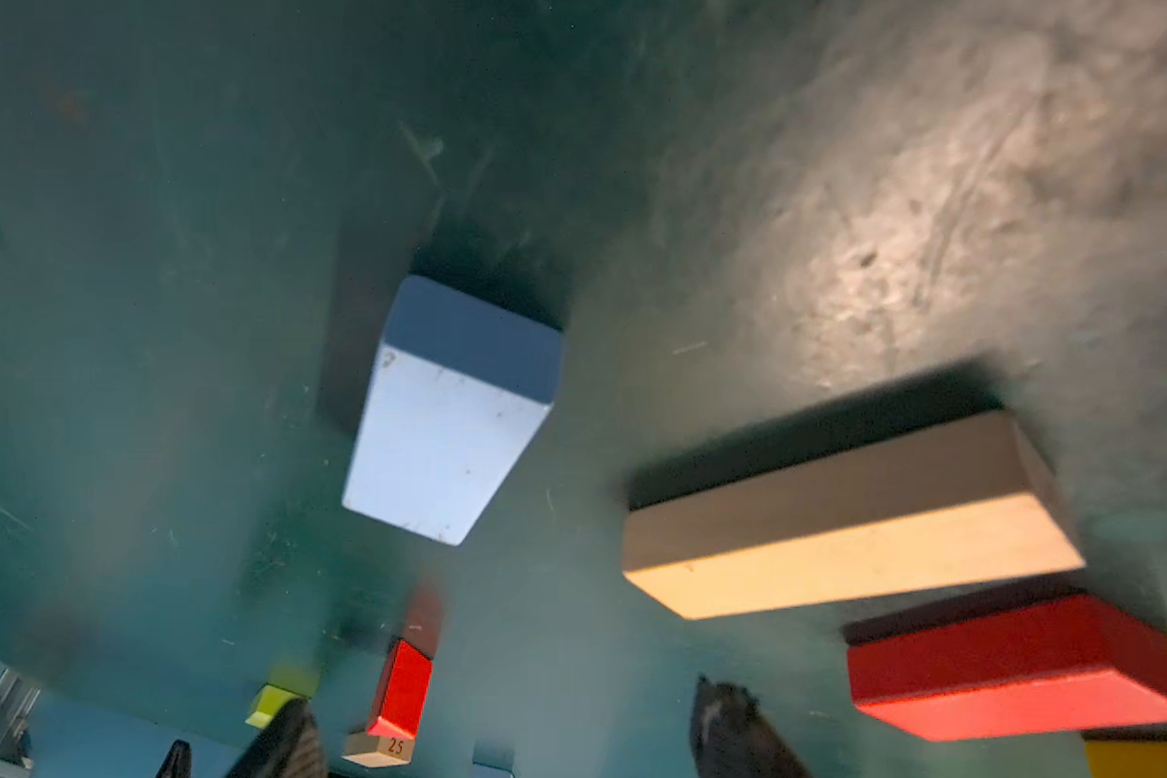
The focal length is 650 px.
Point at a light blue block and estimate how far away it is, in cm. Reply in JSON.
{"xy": [469, 363], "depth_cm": 10.2}
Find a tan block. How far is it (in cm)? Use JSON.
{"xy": [938, 508], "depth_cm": 10.0}
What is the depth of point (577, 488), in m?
0.14
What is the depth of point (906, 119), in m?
0.07
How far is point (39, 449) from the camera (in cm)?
19.3
